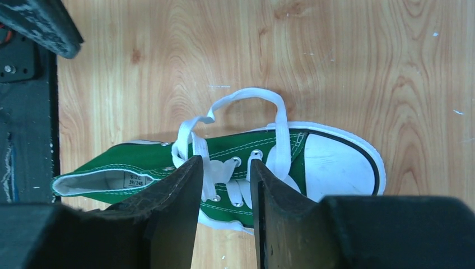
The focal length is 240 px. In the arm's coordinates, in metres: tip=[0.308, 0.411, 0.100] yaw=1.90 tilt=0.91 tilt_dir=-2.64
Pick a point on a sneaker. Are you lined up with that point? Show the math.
Sneaker: pixel (317, 157)
Going straight down, the gripper lands at: (237, 157)
Gap right in the picture ≈ 0.058 m
Gap up in the picture ≈ 0.000 m
Picture right, in the arm's axes = (cos(yaw), sin(yaw)) = (cos(1.90), sin(1.90)) = (-0.323, 0.946)
Picture up, in the arm's axes = (-sin(yaw), cos(yaw)) = (-0.946, -0.323)
Move = gap right · picture right + gap up · picture up = 0.058 · (-0.323, 0.946) + 0.000 · (-0.946, -0.323) = (-0.019, 0.055) m
Goal = tip + move = (0.308, 0.411) + (-0.019, 0.055) = (0.289, 0.466) m
Distance to move = √((-0.019)² + 0.055²) = 0.058 m
Lined up (within 0.02 m)? 0.058 ≥ 0.02, so no
